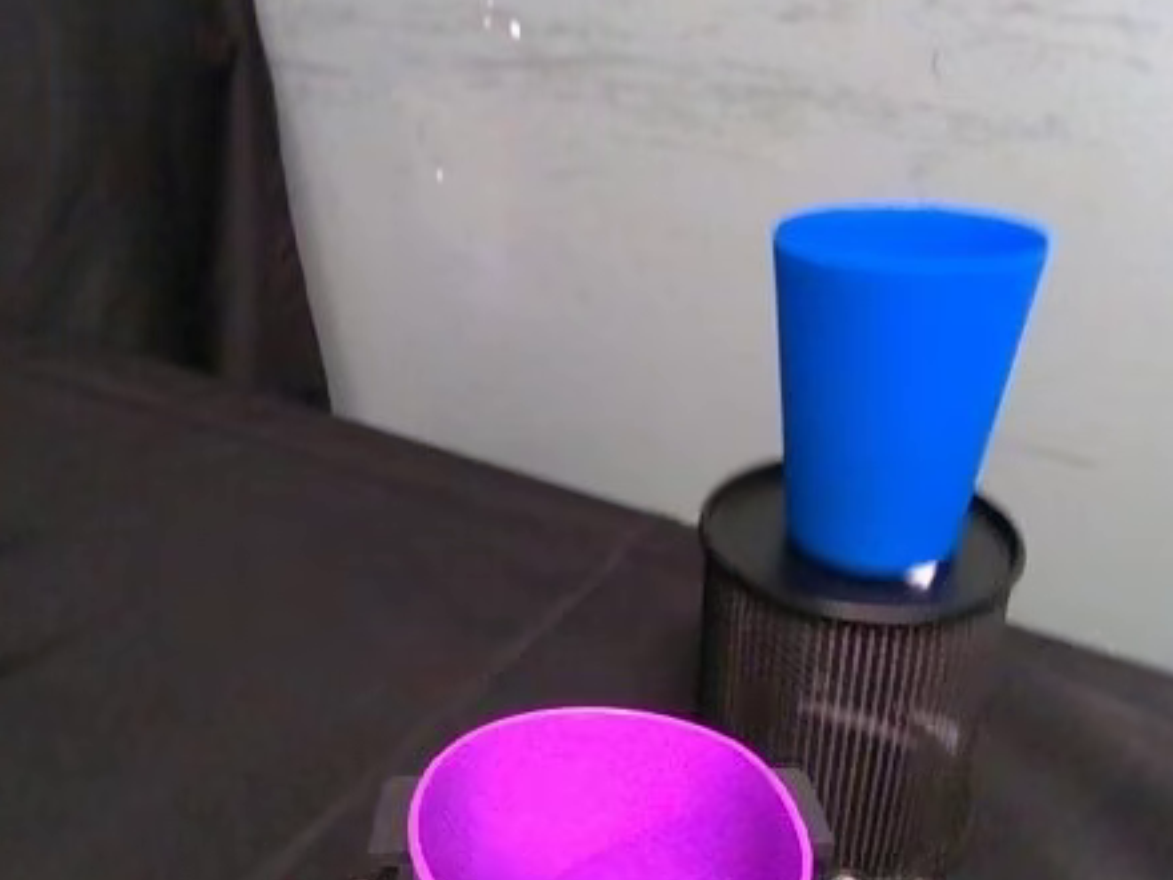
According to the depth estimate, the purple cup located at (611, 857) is 165mm from the camera.
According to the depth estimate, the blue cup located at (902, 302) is 227mm from the camera.
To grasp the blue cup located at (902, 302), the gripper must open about 50mm.
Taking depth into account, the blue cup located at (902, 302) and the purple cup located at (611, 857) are 135mm apart.
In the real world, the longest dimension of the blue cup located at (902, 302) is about 95mm.
